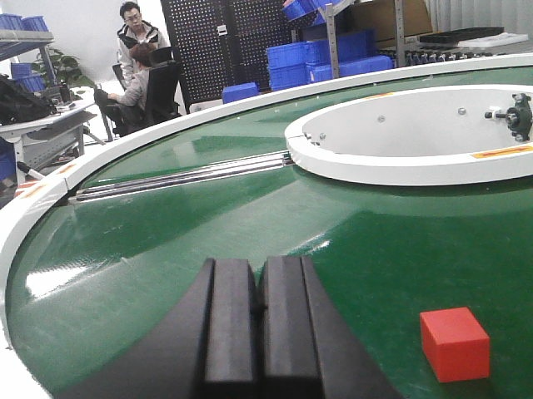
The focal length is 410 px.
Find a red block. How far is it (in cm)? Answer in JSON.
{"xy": [454, 344], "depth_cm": 28.3}
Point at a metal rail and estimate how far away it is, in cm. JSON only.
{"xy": [182, 175], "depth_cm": 89.4}
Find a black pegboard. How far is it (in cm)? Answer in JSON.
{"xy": [216, 42], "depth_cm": 445.6}
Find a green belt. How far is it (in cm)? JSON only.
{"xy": [167, 248], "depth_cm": 57.1}
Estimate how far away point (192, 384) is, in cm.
7.1
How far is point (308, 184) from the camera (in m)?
0.709
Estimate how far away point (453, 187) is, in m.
0.595
